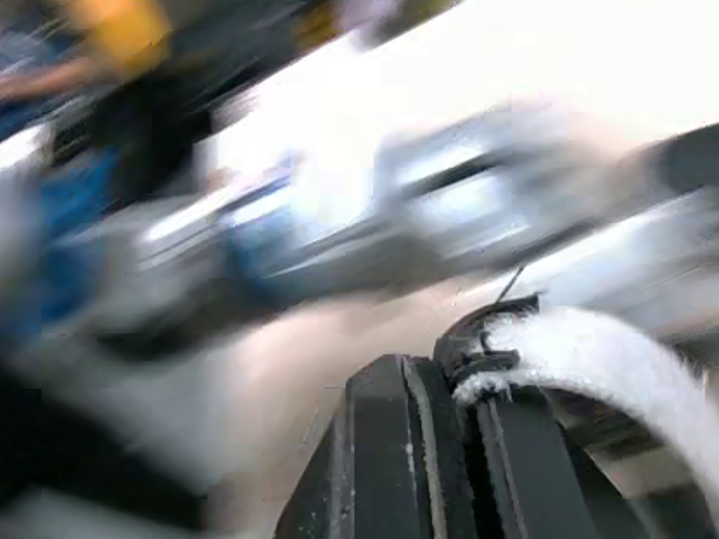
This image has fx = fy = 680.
range to the surface at [533, 496]	60 millimetres
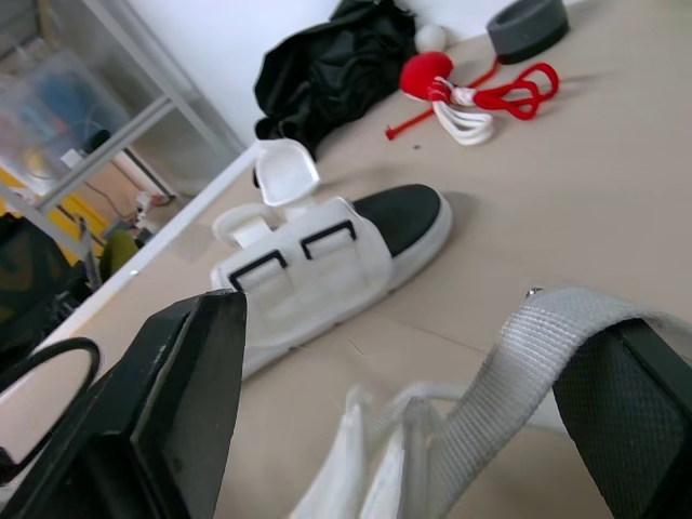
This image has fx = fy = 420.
range to the grey webbing strap at [530, 335]	76 millimetres
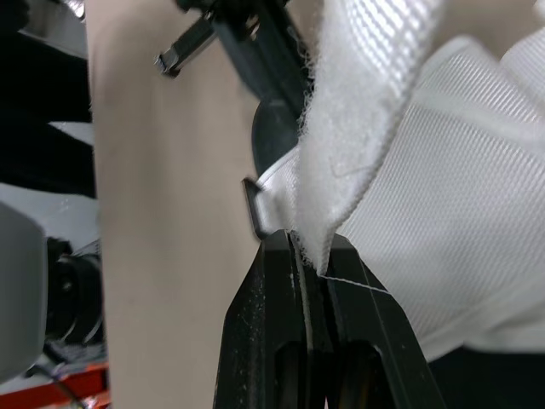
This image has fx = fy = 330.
range to the surface at [174, 58]	185 millimetres
